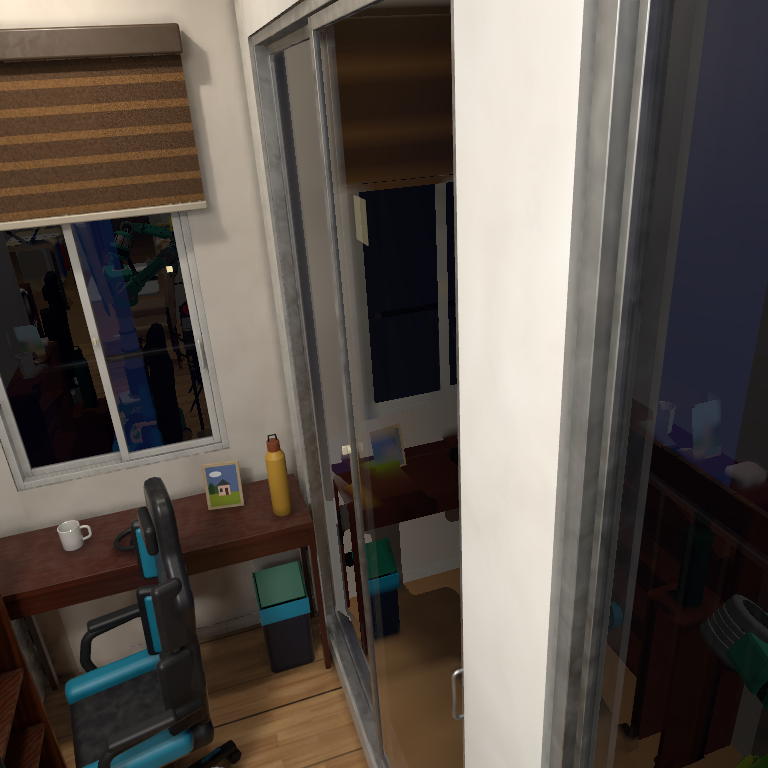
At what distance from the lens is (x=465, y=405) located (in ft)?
2.954

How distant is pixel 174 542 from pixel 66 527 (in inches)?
36.06

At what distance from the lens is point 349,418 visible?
5.878 ft

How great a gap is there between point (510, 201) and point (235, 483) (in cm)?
226.9

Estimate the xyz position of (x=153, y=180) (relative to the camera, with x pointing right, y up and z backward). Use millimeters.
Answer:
(-820, 724, -2314)

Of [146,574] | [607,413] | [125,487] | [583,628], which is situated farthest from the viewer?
[125,487]

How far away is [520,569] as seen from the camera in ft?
2.707

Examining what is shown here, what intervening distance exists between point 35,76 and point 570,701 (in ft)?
7.623

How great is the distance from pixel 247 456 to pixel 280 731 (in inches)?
45.16

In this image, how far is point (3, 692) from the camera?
2209 millimetres

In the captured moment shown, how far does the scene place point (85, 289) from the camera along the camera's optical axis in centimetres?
244.7

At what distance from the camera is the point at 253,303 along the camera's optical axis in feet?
8.680

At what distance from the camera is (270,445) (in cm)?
255.0

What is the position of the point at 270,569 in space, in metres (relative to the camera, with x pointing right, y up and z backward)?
(-0.502, -0.820, -2.875)

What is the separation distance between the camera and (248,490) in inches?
112.82

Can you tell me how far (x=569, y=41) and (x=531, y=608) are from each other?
2.065 ft

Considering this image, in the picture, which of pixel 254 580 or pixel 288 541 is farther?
pixel 254 580

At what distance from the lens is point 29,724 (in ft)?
7.879

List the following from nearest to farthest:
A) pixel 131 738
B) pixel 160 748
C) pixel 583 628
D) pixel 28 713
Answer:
pixel 583 628 → pixel 131 738 → pixel 160 748 → pixel 28 713

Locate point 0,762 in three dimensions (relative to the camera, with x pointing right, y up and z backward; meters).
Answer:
(-0.929, -0.917, -1.576)

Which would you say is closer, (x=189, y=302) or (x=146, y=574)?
(x=146, y=574)

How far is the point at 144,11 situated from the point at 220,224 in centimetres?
72.8

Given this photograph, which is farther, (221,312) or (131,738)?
(221,312)
